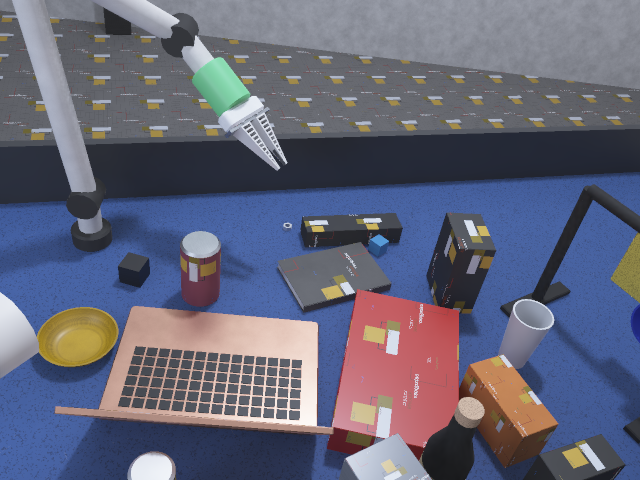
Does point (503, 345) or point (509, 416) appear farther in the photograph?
point (503, 345)

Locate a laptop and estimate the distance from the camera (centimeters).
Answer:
[213, 373], 96.6 centimeters

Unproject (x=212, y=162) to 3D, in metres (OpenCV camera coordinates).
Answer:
(-0.219, -0.158, 1.281)

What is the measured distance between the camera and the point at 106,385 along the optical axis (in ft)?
3.045

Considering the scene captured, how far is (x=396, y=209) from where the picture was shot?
4.492 ft

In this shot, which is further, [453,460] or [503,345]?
[503,345]

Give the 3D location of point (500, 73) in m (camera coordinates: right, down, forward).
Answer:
(1.082, -0.998, 3.762)

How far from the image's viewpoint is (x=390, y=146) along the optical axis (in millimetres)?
1367

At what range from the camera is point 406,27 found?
142.02 inches

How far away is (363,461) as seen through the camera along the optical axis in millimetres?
670

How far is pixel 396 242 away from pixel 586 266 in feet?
1.310

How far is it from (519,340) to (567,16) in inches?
122.34

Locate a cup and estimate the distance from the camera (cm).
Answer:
[525,335], 100.1 cm

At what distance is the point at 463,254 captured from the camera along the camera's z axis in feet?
3.452

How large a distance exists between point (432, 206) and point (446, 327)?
0.418 metres

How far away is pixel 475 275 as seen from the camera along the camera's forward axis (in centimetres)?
108.7

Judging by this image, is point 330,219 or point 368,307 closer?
point 368,307

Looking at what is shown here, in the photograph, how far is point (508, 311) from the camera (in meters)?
1.153

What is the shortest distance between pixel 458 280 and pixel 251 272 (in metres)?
0.375
